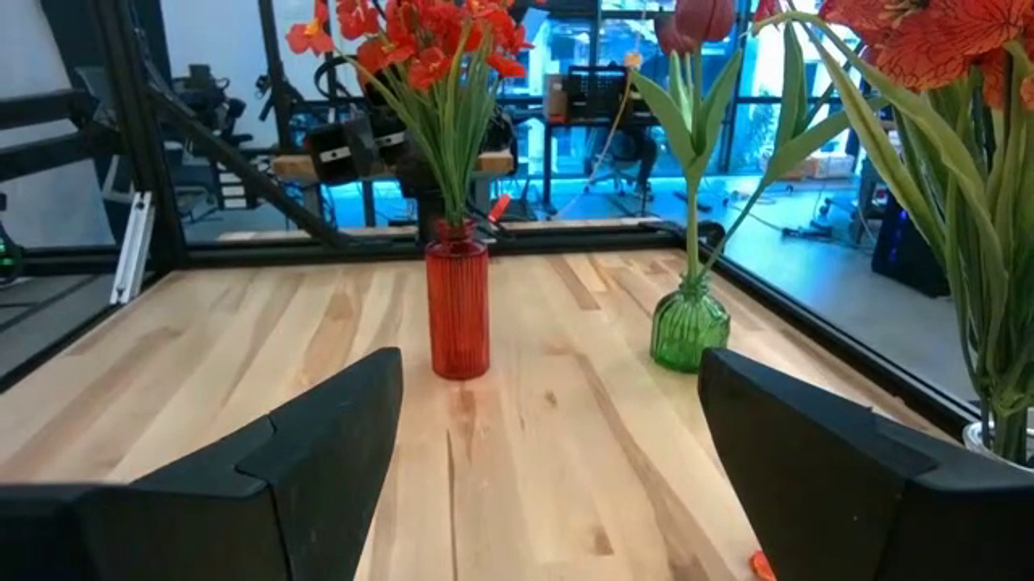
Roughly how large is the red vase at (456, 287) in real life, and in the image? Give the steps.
Physical size ~ 12.9 cm
Endpoints: (455, 228), (459, 379)
Size in pixels = sqrt((459 - 455)**2 + (379 - 228)**2) = 151 px
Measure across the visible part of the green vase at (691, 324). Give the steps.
Physical size ~ 7.4 cm
Endpoints: (655, 361), (716, 300)
Size in pixels = sqrt((716 - 655)**2 + (361 - 300)**2) = 86 px
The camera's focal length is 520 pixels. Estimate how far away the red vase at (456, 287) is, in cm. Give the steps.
Depth = focal length * physical size / size in pixels = 520 * 12.9 / 151 = 44.4 cm
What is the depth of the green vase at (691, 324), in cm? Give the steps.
Depth = focal length * physical size / size in pixels = 520 * 7.4 / 86 = 44.7 cm
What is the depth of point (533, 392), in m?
0.43
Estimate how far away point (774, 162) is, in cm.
36.2
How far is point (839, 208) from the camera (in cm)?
381.5
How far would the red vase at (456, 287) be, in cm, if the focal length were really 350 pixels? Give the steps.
Depth = focal length * physical size / size in pixels = 350 * 12.9 / 151 = 29.9 cm
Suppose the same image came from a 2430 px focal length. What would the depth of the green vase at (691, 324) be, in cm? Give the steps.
Depth = focal length * physical size / size in pixels = 2430 * 7.4 / 86 = 209.1 cm
